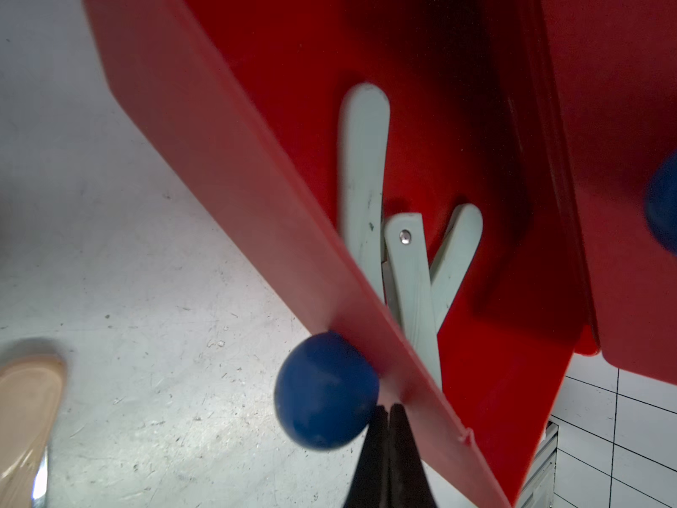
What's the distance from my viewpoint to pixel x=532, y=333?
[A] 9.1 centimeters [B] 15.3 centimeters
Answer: B
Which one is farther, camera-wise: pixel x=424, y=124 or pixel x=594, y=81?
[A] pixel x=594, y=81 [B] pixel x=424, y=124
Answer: B
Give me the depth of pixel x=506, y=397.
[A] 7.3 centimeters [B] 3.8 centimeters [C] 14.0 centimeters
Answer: C
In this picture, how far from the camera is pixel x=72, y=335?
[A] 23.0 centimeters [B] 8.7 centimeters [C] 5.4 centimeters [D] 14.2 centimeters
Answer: D
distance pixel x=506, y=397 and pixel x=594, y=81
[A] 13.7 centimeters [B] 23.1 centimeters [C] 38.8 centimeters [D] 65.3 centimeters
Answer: A
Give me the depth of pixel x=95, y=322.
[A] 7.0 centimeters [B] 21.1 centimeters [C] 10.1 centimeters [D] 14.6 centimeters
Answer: D
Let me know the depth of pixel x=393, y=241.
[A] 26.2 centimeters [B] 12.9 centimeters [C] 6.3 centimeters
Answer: B
